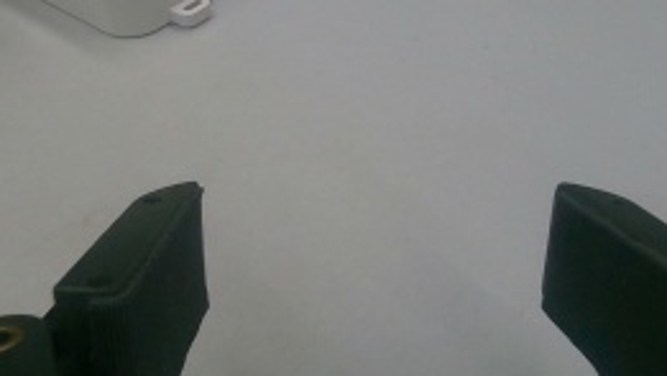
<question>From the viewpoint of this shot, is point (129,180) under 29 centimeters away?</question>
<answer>yes</answer>
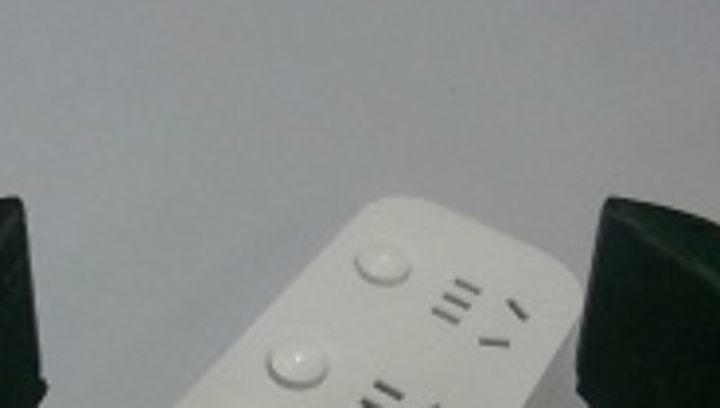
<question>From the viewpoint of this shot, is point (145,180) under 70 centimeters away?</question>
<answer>yes</answer>
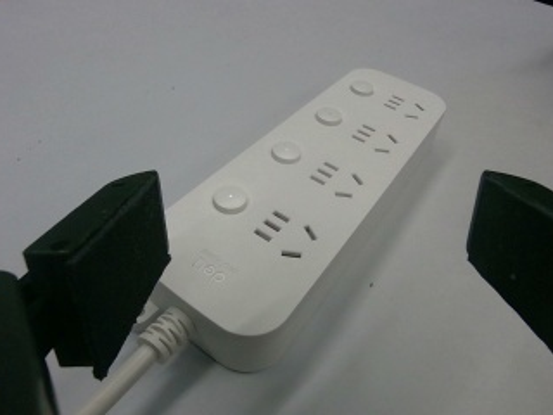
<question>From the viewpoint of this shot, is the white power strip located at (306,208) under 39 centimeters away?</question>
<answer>yes</answer>
